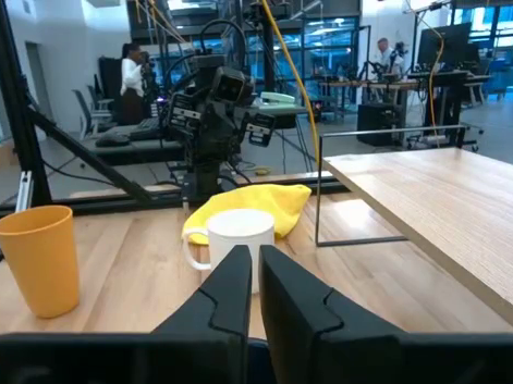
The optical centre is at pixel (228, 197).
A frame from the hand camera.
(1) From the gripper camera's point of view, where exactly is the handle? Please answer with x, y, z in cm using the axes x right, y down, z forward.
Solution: (-3.2, 9.6, 49.8)
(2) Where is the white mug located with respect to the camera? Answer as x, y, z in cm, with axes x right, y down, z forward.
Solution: (2.0, 3.5, 43.7)
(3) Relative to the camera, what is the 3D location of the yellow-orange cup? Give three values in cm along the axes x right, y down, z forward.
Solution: (-20.6, 3.7, 38.1)
